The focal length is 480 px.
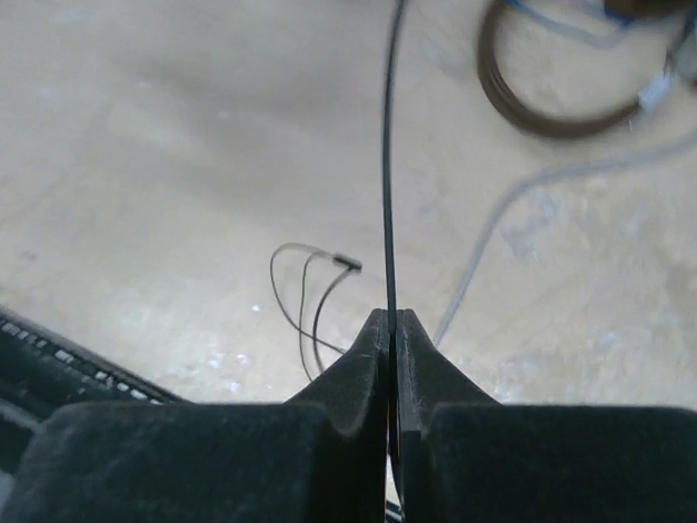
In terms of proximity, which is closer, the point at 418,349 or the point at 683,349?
the point at 418,349

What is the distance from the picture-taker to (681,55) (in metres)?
0.35

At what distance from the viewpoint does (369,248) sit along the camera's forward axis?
1.339 ft

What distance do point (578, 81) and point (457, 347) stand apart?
24.7 cm

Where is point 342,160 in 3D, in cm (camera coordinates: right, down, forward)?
(-0.4, -8.4, 41.1)

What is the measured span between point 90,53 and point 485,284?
388mm

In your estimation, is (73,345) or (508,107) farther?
(73,345)

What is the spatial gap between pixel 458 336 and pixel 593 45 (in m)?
0.27

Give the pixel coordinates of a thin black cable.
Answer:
[388, 161]

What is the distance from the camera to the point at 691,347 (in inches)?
14.96

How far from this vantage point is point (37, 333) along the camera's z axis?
1.422 ft

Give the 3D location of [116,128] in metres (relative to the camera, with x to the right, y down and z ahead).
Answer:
(-0.196, -0.112, 0.431)

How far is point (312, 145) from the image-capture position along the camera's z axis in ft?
1.36

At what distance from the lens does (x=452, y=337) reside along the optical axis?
400 mm

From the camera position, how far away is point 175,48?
1.399 feet

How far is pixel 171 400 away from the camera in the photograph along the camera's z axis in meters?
0.42

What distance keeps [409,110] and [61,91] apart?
296 mm

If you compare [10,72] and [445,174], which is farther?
[10,72]
